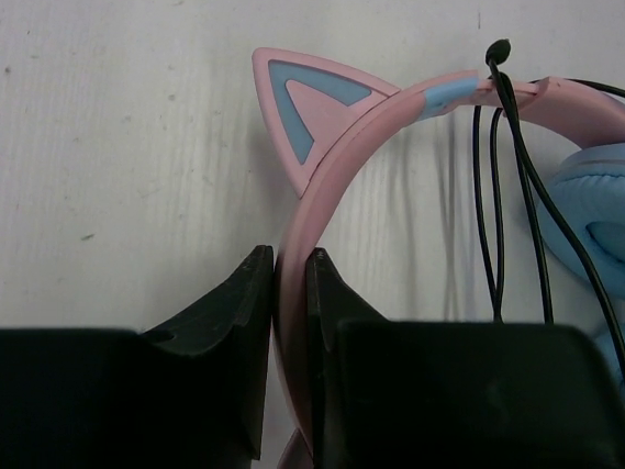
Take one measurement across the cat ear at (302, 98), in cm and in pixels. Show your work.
Physical size ≈ 4.1 cm
Opposite edges: (254, 53), (340, 134)
Size in pixels = √((340 - 254)² + (134 - 53)²) = 118 px
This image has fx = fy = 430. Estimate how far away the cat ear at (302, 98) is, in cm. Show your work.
Depth = focal length × physical size / size in pixels = 430 × 4.1 / 118 = 14.9 cm
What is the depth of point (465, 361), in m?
0.033
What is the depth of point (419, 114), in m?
0.153
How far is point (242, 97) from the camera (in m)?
0.183
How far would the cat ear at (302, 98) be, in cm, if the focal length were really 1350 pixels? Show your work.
Depth = focal length × physical size / size in pixels = 1350 × 4.1 / 118 = 46.9 cm
